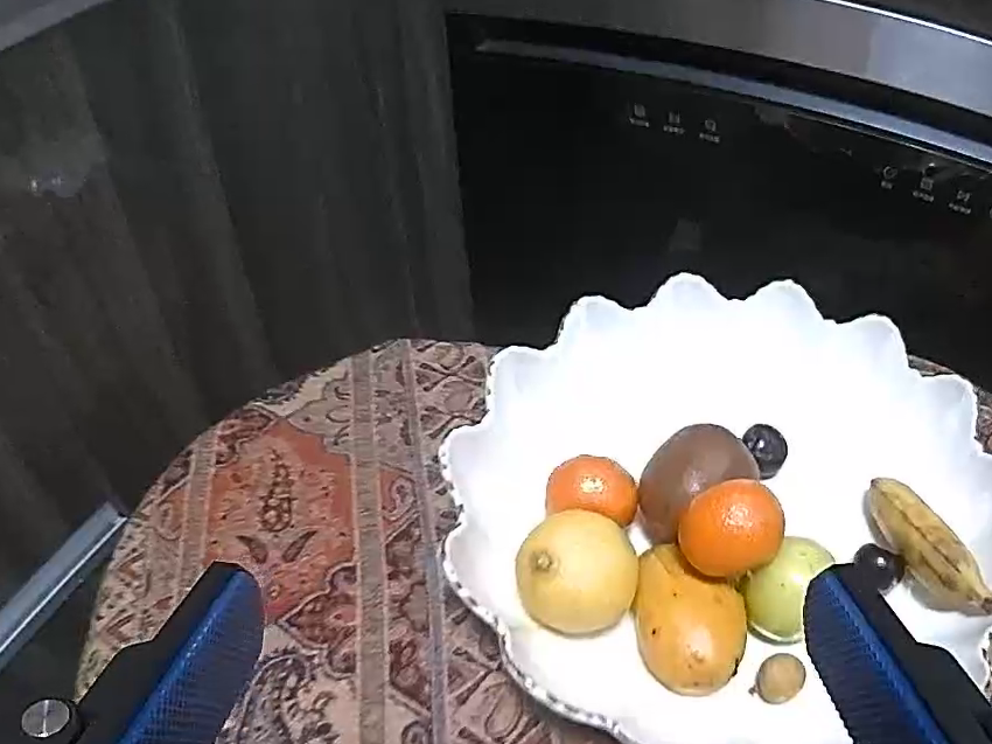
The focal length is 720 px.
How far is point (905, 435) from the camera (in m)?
0.364
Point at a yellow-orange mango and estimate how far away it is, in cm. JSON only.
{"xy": [689, 625], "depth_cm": 28.8}
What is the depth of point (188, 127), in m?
0.417
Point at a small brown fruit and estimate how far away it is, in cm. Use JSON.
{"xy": [779, 678], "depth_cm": 28.4}
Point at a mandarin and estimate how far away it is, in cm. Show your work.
Position in the image: (592, 491)
Opposite edges: (548, 480), (636, 496)
Apparent size = sqrt((636 - 548)^2 + (496 - 480)^2) = 89 px
Real size: about 4.3 cm
Depth = focal length * real size / apparent size = 720 * 4.3 / 89 = 34.8 cm
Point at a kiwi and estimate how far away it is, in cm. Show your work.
Position in the image: (689, 473)
Opposite edges: (641, 511), (738, 439)
Apparent size = sqrt((738 - 641)^2 + (511 - 439)^2) = 121 px
Real size: about 6.0 cm
Depth = focal length * real size / apparent size = 720 * 6.0 / 121 = 35.7 cm
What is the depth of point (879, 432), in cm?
37.6
